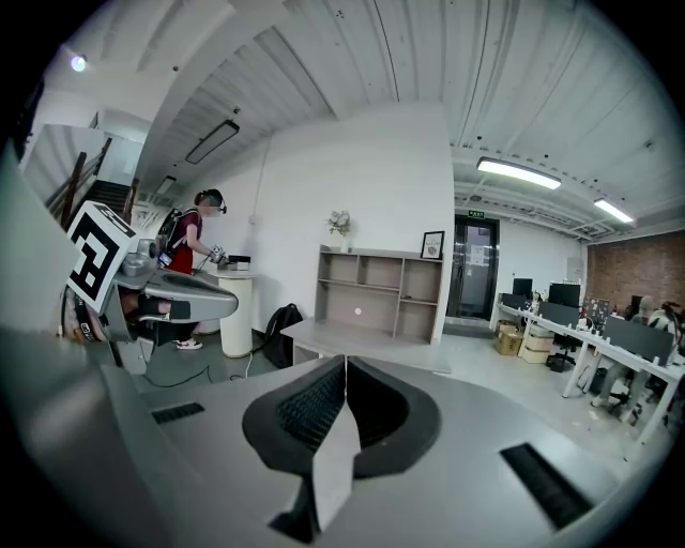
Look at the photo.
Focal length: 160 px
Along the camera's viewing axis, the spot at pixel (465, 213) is 308.9 cm out.
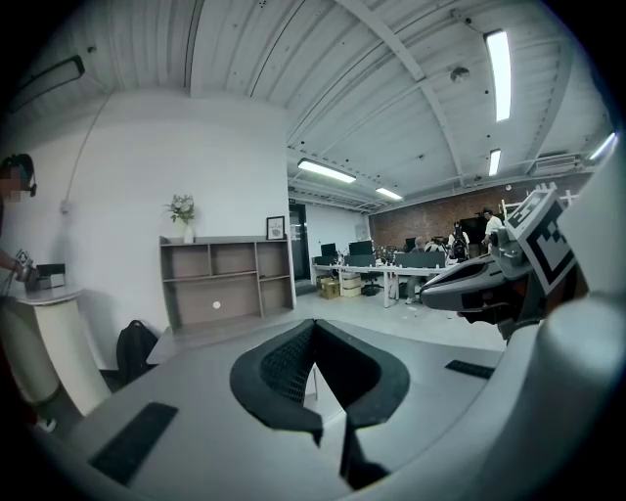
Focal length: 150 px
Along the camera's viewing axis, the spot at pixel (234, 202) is 106.2 cm out.
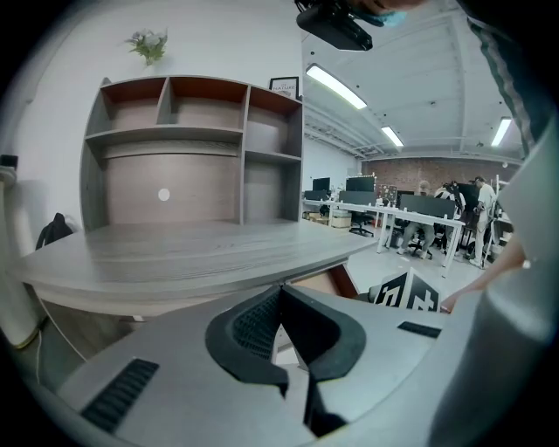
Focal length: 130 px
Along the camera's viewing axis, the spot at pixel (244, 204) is 60.0 cm out.
